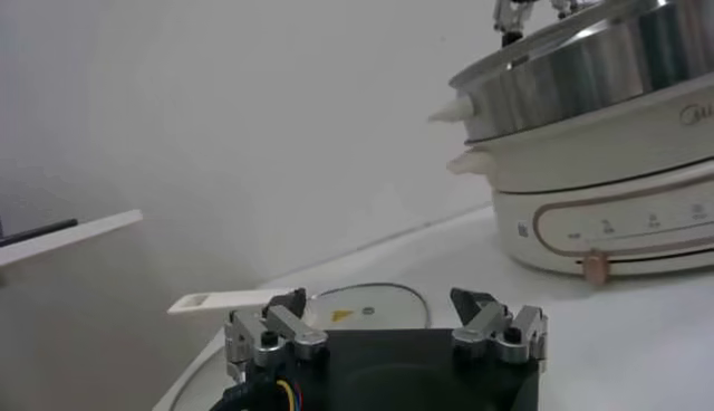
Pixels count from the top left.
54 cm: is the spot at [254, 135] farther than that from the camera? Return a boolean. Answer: true
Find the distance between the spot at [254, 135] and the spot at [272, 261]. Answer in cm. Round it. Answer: 26
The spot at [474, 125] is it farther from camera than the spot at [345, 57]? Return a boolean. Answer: false
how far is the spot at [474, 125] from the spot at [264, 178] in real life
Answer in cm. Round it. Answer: 47
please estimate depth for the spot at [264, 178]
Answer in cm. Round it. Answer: 73
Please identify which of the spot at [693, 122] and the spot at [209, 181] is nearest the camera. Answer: spot at [693, 122]
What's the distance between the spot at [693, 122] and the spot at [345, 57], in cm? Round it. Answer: 56
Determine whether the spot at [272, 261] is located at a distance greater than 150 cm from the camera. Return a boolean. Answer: false
